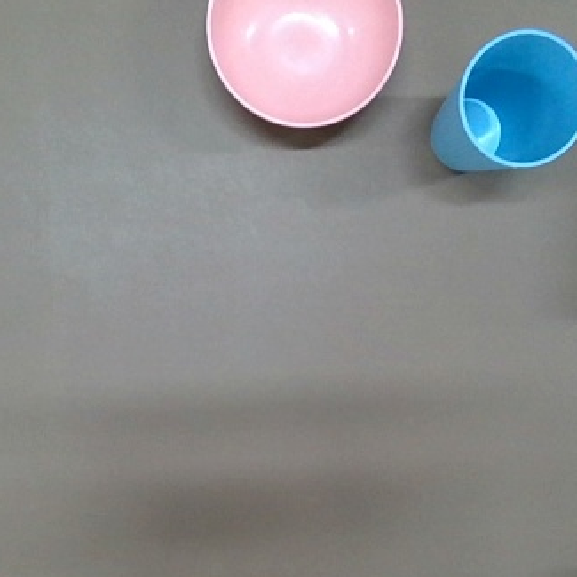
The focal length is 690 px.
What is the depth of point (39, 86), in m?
0.524
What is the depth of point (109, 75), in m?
0.524
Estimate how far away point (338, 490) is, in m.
0.566
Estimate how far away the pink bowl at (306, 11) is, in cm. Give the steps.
Physical size ≈ 13.7 cm
Edge pixels: (206, 33), (402, 33)
Size in the image = 402 - 206 = 196 px
Distance = focal length · physical size / size in the image = 690 · 13.7 / 196 = 48.2 cm
